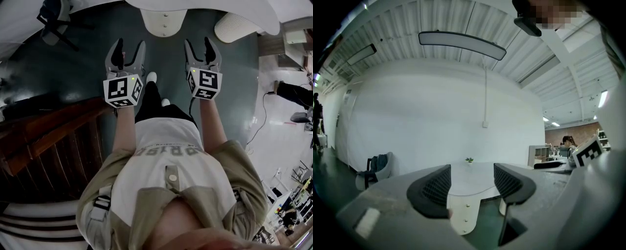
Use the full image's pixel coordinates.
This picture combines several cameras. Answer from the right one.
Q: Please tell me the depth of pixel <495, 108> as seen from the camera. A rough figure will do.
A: about 1.19 meters
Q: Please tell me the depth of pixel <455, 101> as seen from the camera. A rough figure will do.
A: about 1.02 meters
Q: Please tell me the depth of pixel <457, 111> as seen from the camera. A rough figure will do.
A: about 1.01 meters
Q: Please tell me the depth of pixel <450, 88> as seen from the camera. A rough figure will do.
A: about 1.03 meters
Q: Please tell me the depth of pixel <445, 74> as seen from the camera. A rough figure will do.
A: about 1.05 meters
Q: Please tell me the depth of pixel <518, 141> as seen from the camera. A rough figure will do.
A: about 1.23 meters
